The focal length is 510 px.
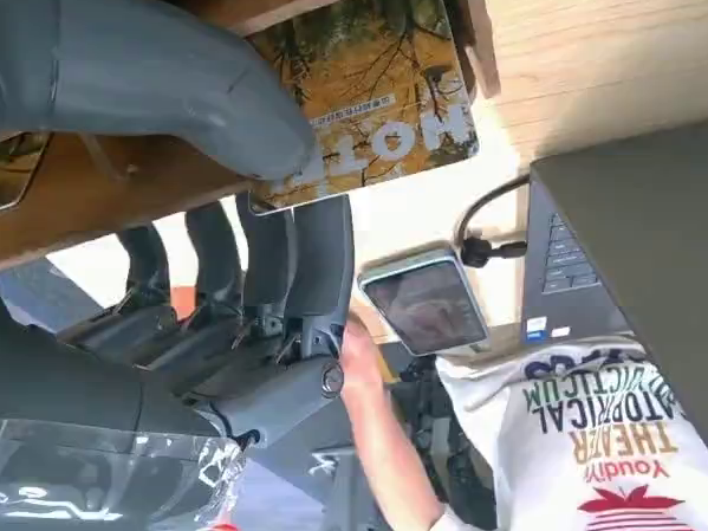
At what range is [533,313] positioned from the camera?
0.475 meters

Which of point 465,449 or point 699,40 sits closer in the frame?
point 699,40

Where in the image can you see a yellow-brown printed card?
(369, 97)

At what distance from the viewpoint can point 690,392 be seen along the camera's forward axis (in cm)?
18.1

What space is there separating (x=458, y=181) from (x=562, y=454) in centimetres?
54.0

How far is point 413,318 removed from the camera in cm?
46.0

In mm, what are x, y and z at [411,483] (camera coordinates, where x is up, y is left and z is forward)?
(-264, -69, 625)

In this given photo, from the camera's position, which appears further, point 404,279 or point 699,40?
point 404,279

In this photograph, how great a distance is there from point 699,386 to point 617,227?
0.097 metres

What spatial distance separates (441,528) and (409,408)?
1586 mm

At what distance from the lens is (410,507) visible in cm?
63.5

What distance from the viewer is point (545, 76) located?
28.2 cm

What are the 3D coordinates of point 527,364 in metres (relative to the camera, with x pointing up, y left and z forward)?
(-0.155, -0.268, 0.824)

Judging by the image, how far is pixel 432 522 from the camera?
2.170ft

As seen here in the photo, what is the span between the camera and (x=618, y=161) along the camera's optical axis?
1.007 ft

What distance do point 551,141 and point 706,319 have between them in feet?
0.504

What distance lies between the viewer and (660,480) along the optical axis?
68.8cm

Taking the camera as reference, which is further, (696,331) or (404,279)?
(404,279)
